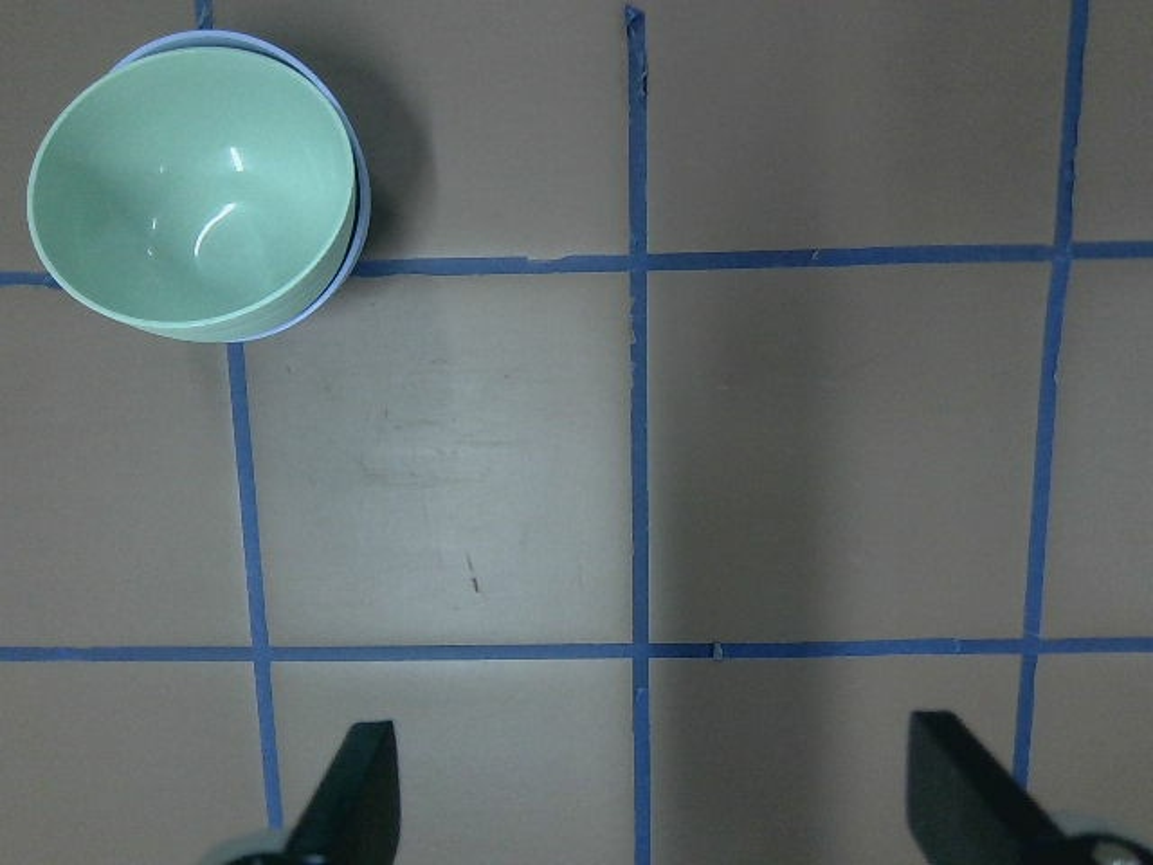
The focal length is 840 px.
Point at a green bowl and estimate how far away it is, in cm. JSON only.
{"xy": [193, 179], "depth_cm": 46.4}
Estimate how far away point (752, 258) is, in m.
0.482
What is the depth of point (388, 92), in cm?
47.3
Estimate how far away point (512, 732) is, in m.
0.535
